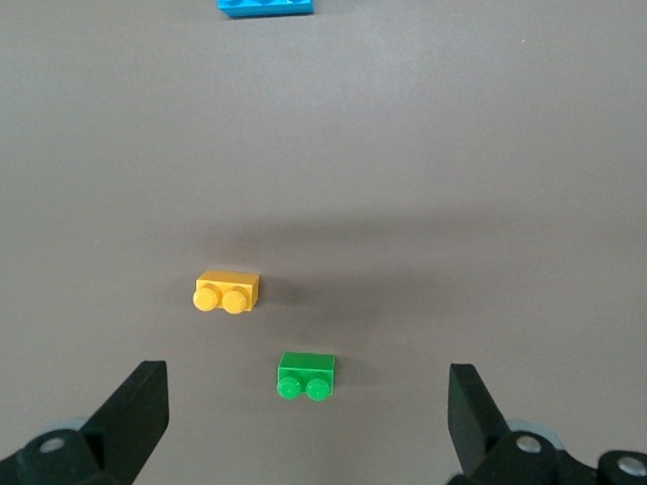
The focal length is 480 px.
Before I pick it up, is the small green brick wider than 0.1 m?
Answer: no
How much length does the yellow block have?
Answer: about 0.067 m
how far away is the yellow block from the camera in this shot
Answer: about 0.516 m
What would the small green brick measure tip to tip?
Answer: about 0.063 m
Camera-to-small green brick range?
Answer: about 0.532 m
